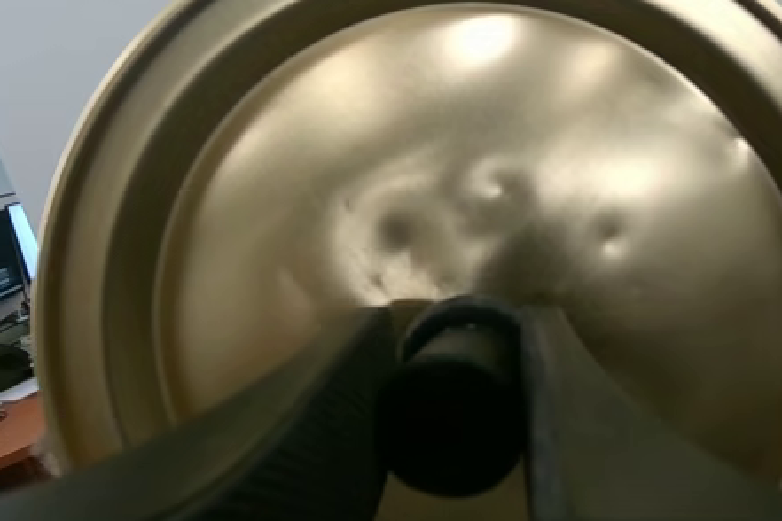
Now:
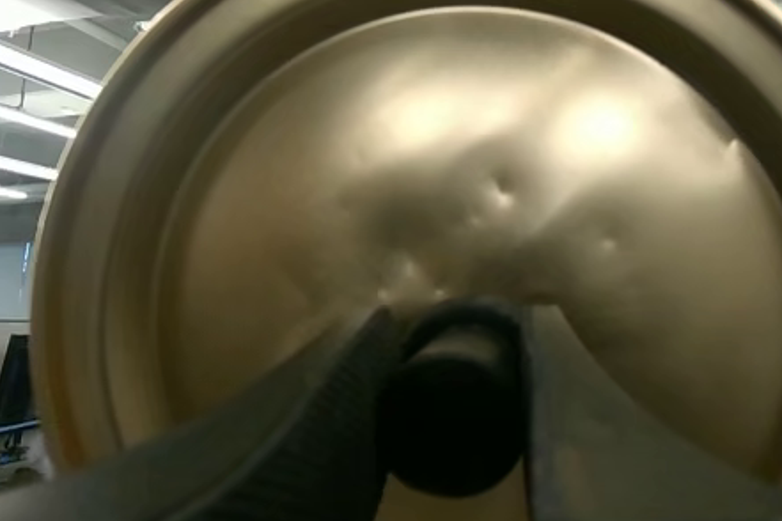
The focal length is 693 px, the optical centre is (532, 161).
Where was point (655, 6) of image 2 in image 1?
moved
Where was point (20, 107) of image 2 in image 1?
out of view
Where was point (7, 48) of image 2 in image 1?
out of view
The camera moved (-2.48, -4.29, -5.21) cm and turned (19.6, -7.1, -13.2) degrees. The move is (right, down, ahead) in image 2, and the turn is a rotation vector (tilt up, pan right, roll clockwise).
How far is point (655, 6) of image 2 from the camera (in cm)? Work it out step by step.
In image 1: it moved, so can't triangulate
Estimated depth ≈ 15.1 cm
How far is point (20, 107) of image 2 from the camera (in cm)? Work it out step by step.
In image 1: out of view, so can't triangulate
Estimated depth ≈ 437.7 cm
